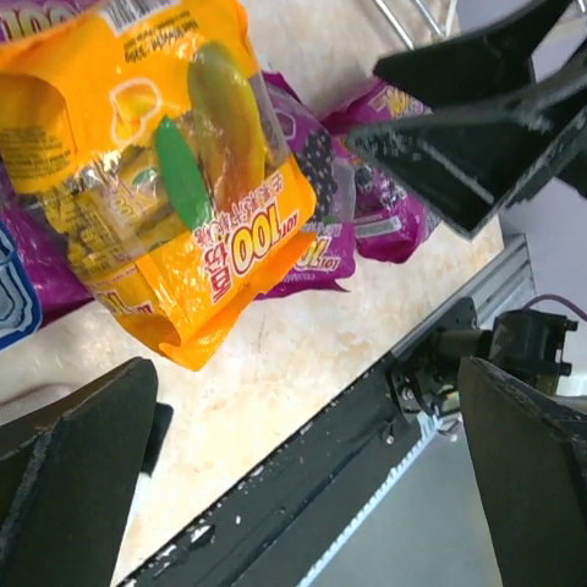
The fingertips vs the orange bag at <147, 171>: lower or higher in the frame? lower
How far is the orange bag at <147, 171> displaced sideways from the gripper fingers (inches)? left by 2.9
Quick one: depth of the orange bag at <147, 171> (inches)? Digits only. 9.7
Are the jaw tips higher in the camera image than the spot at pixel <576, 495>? yes
